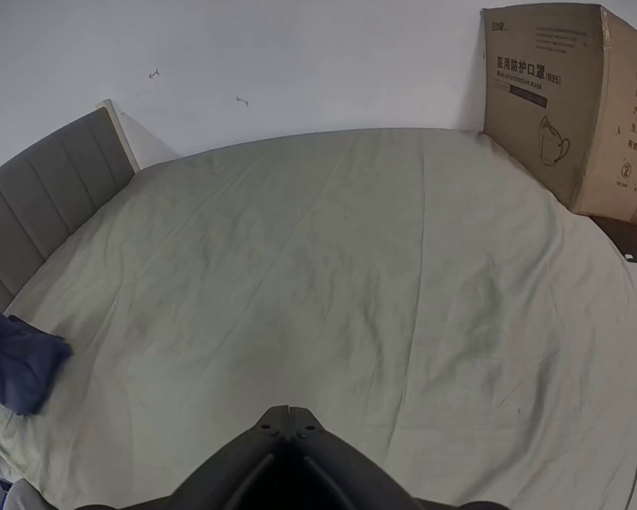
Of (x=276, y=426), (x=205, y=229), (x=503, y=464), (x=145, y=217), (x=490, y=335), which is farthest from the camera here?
(x=145, y=217)

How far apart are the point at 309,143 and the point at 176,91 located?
0.597m

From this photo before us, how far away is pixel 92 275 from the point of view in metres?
0.495

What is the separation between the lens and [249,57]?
2.873 ft

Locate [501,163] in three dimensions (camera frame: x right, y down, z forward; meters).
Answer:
(0.532, -0.276, 0.703)

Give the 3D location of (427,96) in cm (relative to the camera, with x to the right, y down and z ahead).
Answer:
(42.4, -60.8, 94.2)

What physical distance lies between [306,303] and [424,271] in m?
0.178

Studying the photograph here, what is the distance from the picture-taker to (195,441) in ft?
0.761

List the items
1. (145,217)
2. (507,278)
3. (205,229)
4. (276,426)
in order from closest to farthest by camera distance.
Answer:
(276,426), (507,278), (205,229), (145,217)

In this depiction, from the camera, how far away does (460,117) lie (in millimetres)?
977

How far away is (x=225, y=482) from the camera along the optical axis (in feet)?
0.174

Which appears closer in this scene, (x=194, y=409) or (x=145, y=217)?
(x=194, y=409)

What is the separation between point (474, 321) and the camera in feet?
1.049

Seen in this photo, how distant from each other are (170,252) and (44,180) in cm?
64.8

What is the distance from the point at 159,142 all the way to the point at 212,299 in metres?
1.036

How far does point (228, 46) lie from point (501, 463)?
126.9cm

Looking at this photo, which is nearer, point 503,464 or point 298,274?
point 503,464

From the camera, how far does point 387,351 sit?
30.3cm

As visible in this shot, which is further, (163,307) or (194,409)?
(163,307)

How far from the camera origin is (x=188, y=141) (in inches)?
42.60

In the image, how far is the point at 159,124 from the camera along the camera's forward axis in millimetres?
1021

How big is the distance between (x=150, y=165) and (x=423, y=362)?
1.349 meters

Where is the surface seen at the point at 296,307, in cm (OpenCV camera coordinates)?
(-2.9, 6.8, 36.8)
